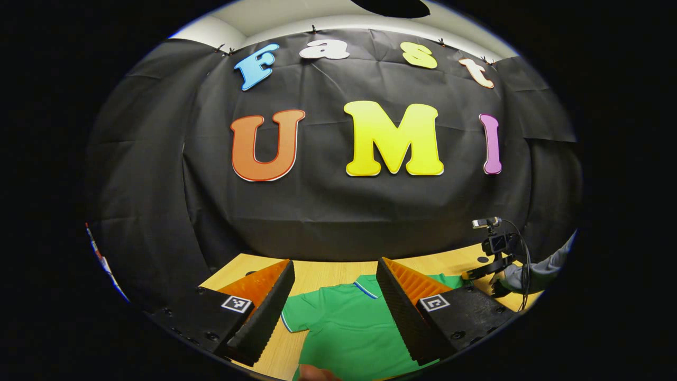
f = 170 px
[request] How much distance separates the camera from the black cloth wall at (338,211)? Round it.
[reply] ~0.54m.
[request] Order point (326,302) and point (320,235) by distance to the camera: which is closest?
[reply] Point (326,302).
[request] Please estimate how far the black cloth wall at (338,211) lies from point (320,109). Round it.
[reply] ~0.43m.
